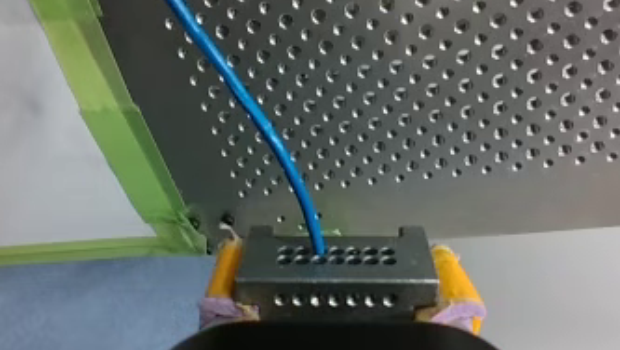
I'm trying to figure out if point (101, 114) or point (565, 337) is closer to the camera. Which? The nearer to the camera, of point (101, 114) and point (565, 337), is point (101, 114).
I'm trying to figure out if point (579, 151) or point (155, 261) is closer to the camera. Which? The nearer to the camera, of point (579, 151) and point (155, 261), is point (579, 151).
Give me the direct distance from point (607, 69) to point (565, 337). The direct distance between point (607, 69) and point (565, 337) works out to 0.468 m.
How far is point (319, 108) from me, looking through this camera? From the lens, point (319, 108) is about 0.370 m away.
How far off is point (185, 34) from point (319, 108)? The distance separating point (319, 108) and point (185, 34) is roughly 0.095 m.
